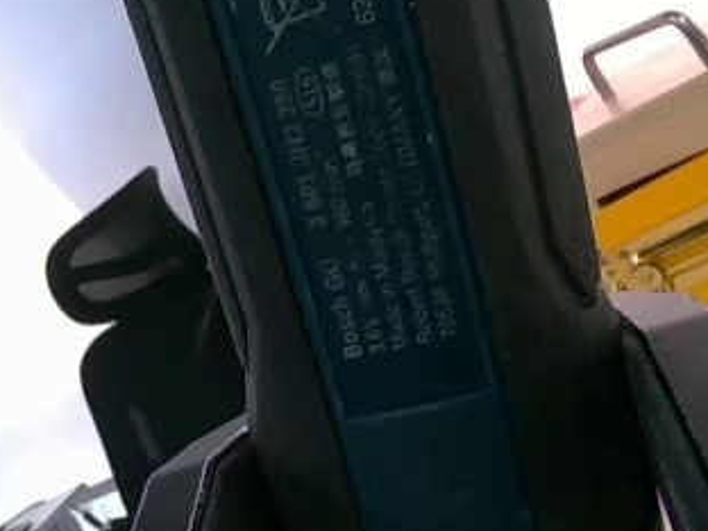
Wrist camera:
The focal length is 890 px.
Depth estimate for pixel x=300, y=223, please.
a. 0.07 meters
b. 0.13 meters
a
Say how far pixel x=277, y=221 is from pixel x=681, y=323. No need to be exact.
0.04 meters
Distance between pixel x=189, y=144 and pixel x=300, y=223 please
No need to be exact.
0.01 meters
